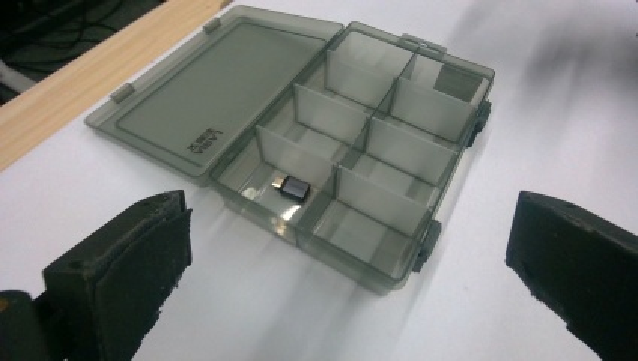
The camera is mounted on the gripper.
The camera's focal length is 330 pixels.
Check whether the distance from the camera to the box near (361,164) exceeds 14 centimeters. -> yes
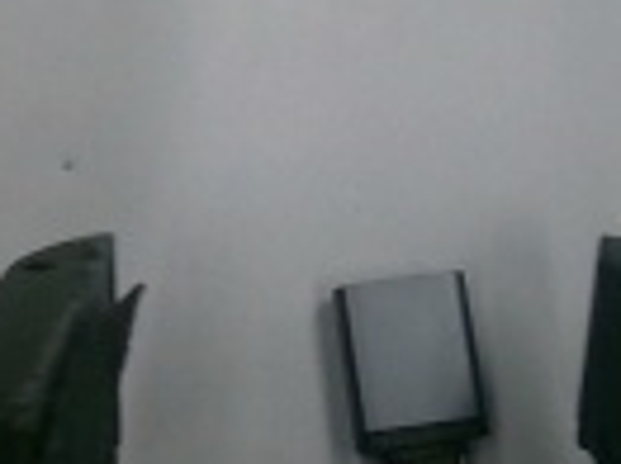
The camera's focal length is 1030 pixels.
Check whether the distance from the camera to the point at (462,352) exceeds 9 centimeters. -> yes
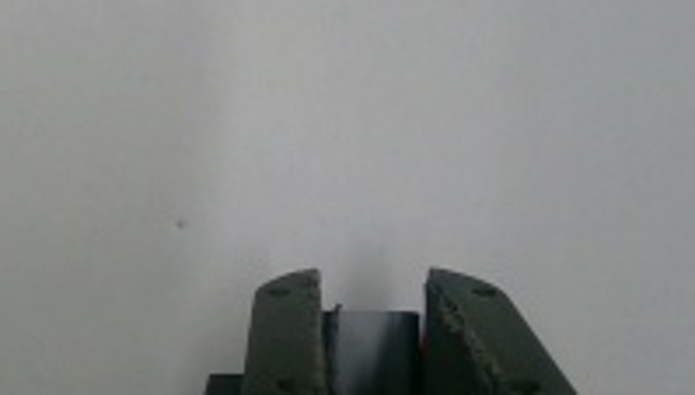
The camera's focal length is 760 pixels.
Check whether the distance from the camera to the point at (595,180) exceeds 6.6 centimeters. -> yes
